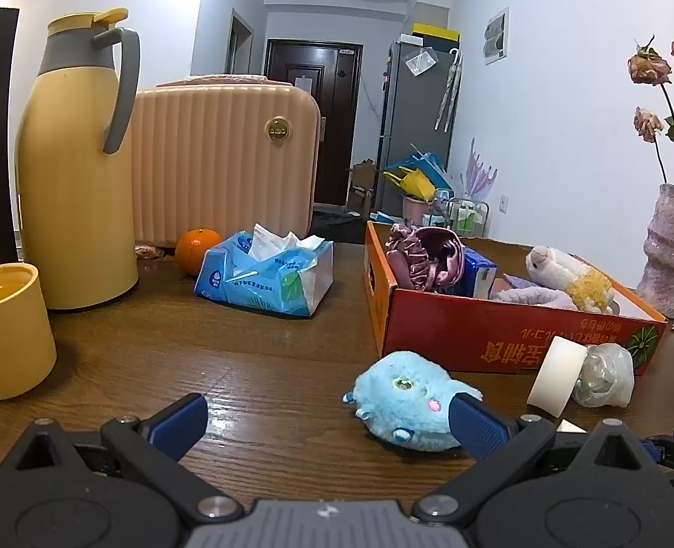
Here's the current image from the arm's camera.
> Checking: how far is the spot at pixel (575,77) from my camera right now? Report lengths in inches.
Approximately 44.9 in
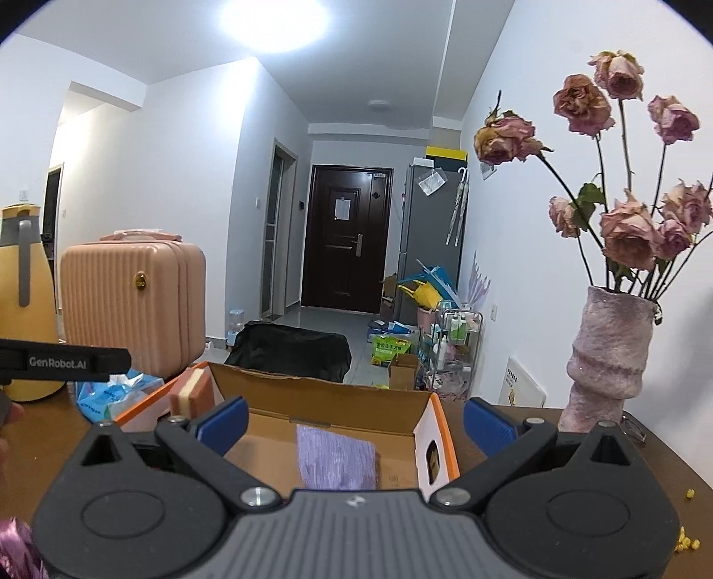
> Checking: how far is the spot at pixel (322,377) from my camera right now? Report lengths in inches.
Approximately 49.4 in
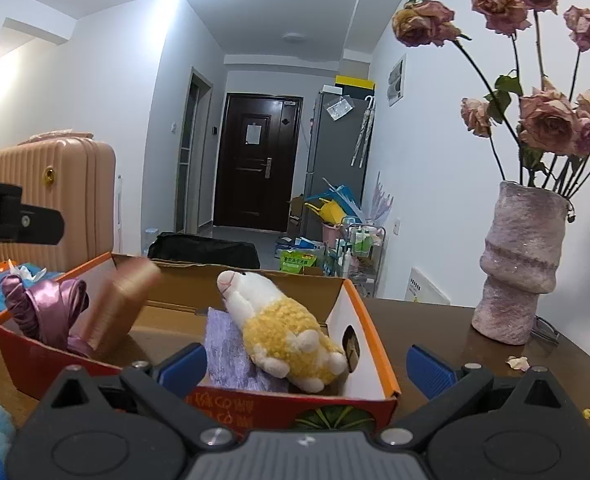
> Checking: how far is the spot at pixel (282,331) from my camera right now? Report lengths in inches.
Approximately 8.6 in
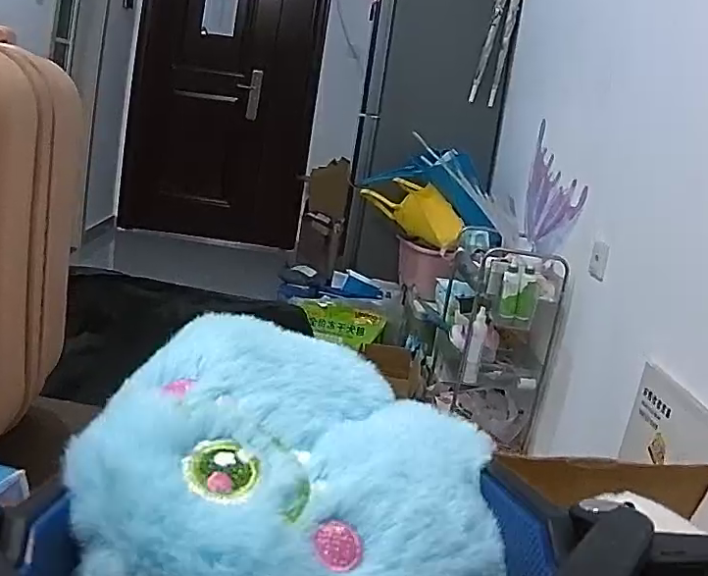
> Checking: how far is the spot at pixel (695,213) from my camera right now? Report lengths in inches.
Approximately 53.2 in
